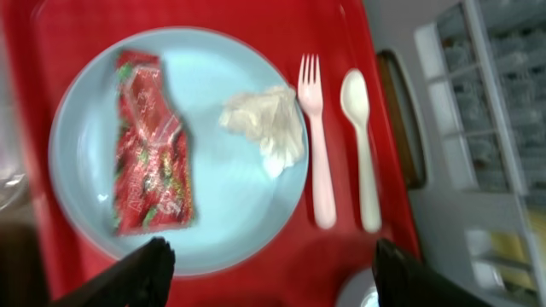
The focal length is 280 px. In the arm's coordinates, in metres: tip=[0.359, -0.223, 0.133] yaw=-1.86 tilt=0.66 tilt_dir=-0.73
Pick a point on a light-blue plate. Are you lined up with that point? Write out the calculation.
Light-blue plate: at (245, 201)
Where the gripper would land, going straight down: (218, 216)
Gap right in the picture ≈ 0.022 m
Gap up in the picture ≈ 0.012 m
Picture right, in the arm's axes = (cos(yaw), sin(yaw)) = (cos(-1.86), sin(-1.86)) = (-0.285, -0.958)
Picture up, in the arm's axes = (-sin(yaw), cos(yaw)) = (0.958, -0.285)
Move = gap right × picture right + gap up × picture up = 0.022 × (-0.285, -0.958) + 0.012 × (0.958, -0.285) = (0.005, -0.024) m
Goal = tip + move = (0.359, -0.223) + (0.005, -0.024) = (0.364, -0.247) m
Length of the move = √(0.005² + (-0.024)²) = 0.025 m
Lined up (within 0.02 m)? 0.025 ≥ 0.02, so no
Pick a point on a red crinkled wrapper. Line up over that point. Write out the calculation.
Red crinkled wrapper: at (152, 187)
Where the gripper would land, going straight down: (218, 216)
Gap right in the picture ≈ -0.051 m
Gap up in the picture ≈ 0.023 m
Picture right, in the arm's axes = (cos(yaw), sin(yaw)) = (cos(-1.86), sin(-1.86)) = (-0.285, -0.958)
Picture up, in the arm's axes = (-sin(yaw), cos(yaw)) = (0.958, -0.285)
Move = gap right × picture right + gap up × picture up = -0.051 × (-0.285, -0.958) + 0.023 × (0.958, -0.285) = (0.037, 0.042) m
Goal = tip + move = (0.359, -0.223) + (0.037, 0.042) = (0.396, -0.181) m
Length of the move = √(0.037² + 0.042²) = 0.056 m
Lined up before the move (within 0.02 m)? 0.056 ≥ 0.02, so no
